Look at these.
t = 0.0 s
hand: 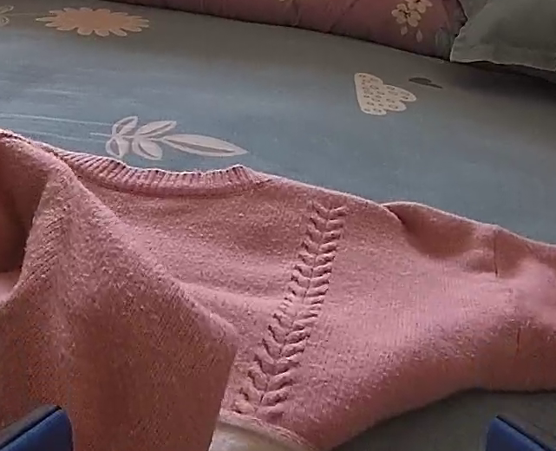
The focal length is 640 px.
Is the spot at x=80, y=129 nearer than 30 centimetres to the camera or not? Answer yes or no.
no
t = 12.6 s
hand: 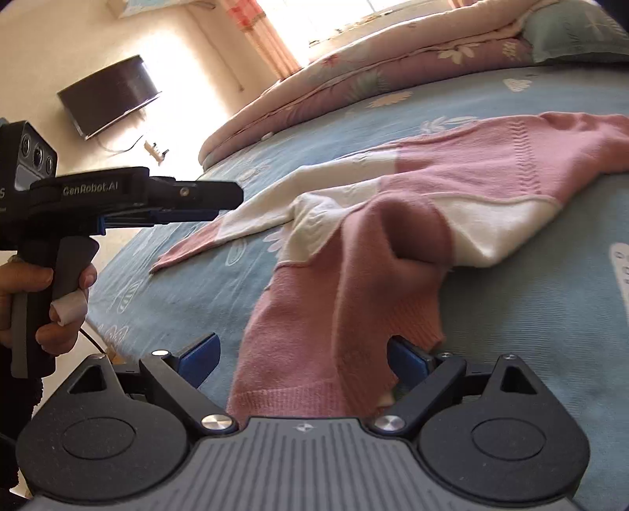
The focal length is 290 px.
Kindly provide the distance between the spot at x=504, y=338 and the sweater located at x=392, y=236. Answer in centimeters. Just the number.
10.4
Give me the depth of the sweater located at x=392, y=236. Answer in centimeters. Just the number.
19.0
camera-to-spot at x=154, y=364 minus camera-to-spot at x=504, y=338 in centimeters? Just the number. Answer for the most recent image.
-7.5
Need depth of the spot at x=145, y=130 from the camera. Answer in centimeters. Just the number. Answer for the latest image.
168.9
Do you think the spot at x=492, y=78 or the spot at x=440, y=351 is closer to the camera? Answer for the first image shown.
spot at x=440, y=351
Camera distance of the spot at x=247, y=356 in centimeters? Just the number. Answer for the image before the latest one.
28.8
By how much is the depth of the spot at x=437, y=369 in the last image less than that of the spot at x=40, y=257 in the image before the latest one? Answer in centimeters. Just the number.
12.8
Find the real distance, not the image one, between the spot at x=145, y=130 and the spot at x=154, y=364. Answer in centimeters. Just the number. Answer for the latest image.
219.6
